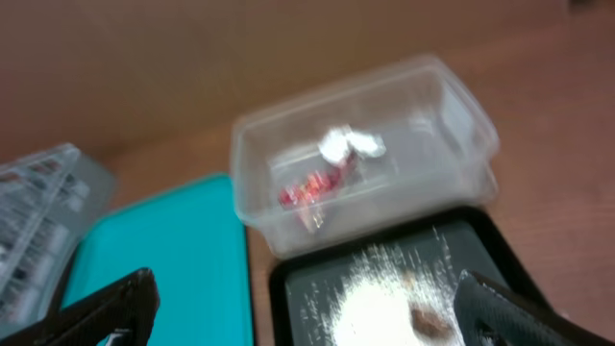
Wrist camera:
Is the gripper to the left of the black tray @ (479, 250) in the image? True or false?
True.
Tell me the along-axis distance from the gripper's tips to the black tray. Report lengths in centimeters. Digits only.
22.7
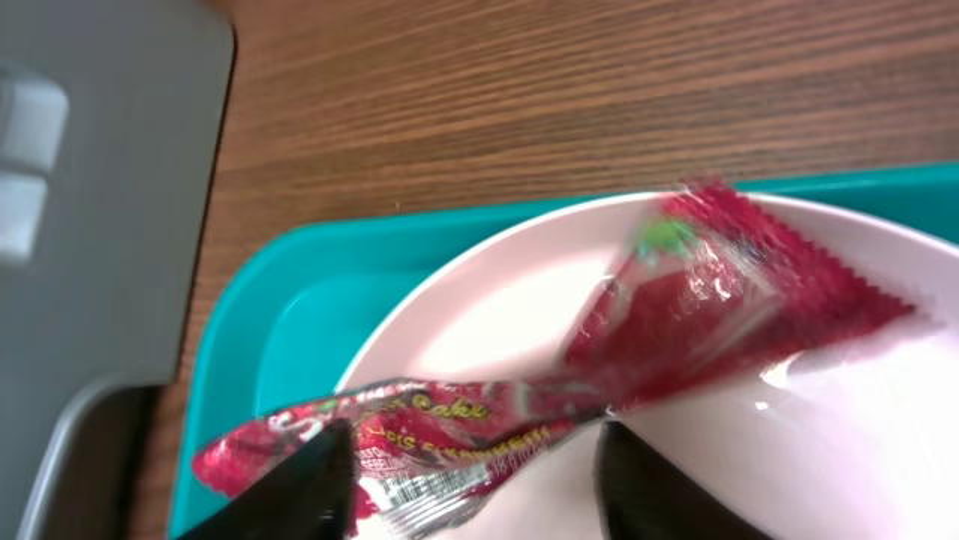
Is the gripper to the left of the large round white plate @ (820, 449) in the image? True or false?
True.
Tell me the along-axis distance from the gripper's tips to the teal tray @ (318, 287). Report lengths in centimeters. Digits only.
8.0
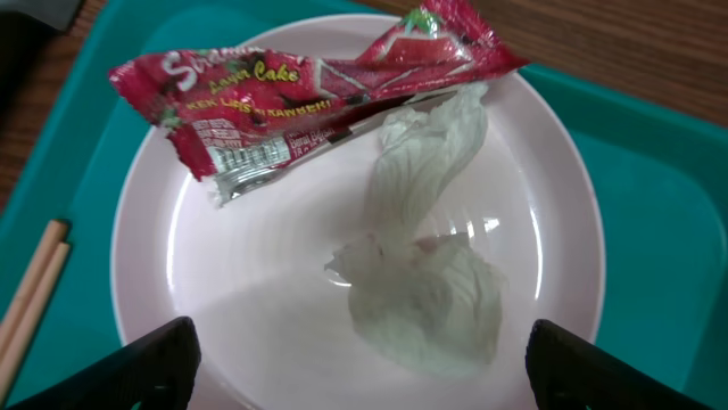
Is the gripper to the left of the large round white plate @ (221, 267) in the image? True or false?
False.
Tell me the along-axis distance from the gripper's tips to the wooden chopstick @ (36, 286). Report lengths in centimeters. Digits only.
6.5
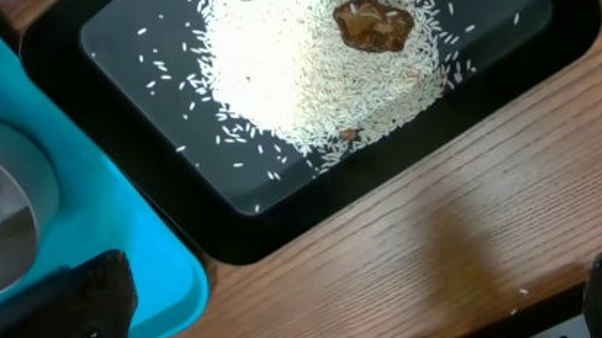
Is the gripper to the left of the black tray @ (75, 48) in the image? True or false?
False.
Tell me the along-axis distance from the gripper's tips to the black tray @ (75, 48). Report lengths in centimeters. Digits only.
20.1
